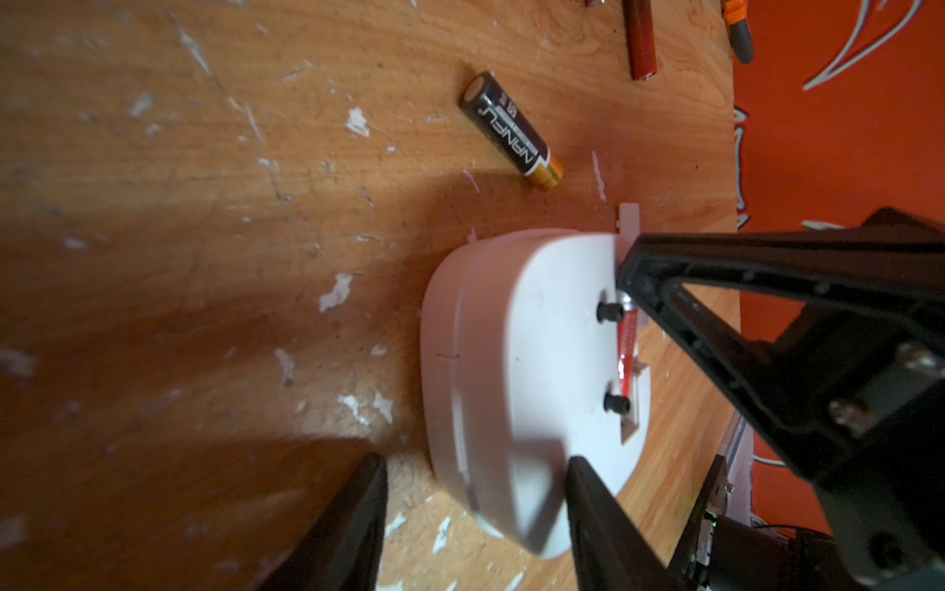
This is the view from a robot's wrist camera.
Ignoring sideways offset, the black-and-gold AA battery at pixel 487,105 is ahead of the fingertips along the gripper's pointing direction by 62 millimeters.
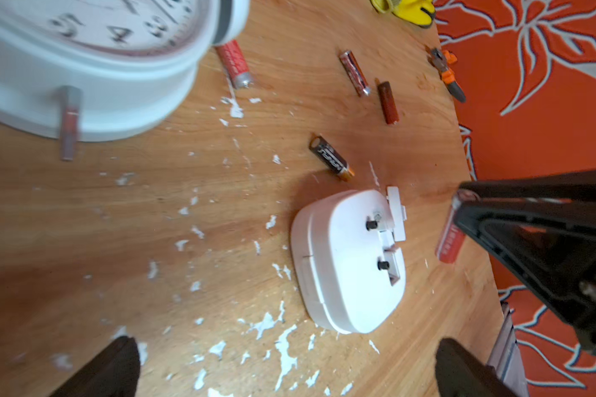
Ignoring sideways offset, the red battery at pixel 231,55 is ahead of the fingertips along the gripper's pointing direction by 141 millimeters.
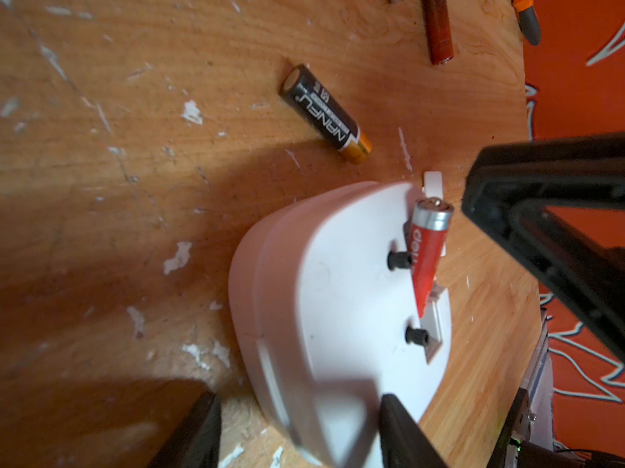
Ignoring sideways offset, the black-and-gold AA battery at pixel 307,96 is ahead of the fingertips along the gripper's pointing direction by 64 millimeters.
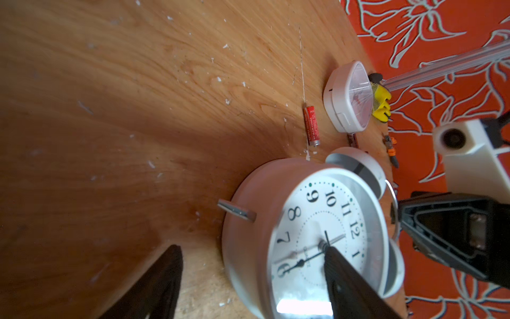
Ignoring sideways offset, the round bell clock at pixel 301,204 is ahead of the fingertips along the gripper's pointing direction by 28 millimeters.
